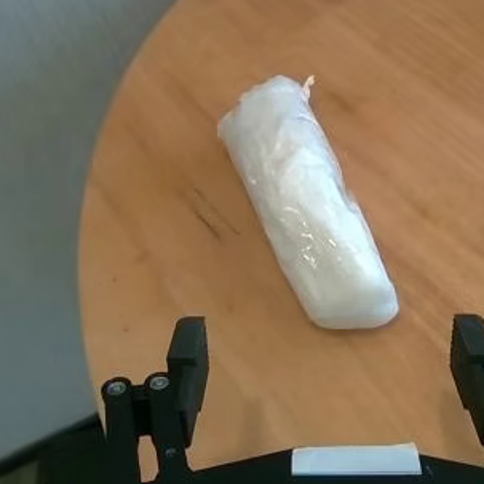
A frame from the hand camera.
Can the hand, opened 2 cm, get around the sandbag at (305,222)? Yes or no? No.
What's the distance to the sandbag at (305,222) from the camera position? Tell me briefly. It's 26.6 cm away.
